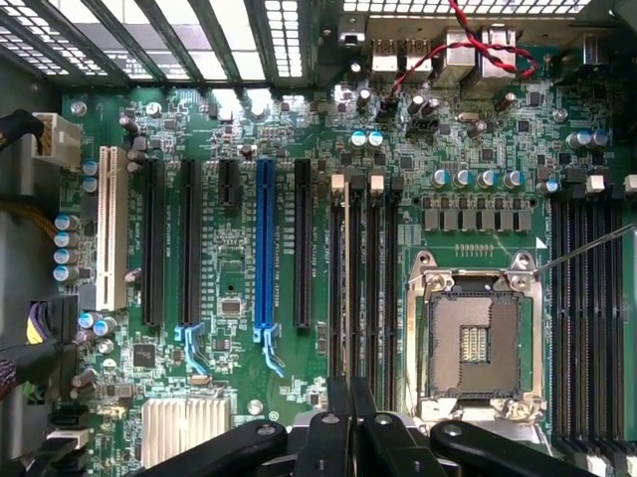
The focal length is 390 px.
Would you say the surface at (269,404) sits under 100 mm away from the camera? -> nope
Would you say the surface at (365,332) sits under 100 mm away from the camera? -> nope
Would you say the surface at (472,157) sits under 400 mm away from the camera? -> yep
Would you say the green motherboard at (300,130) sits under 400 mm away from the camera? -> yep
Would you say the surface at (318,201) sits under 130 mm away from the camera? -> nope
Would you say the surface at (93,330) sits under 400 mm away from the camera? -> yep
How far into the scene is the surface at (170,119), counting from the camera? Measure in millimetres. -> 218 mm
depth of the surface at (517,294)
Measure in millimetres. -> 215 mm
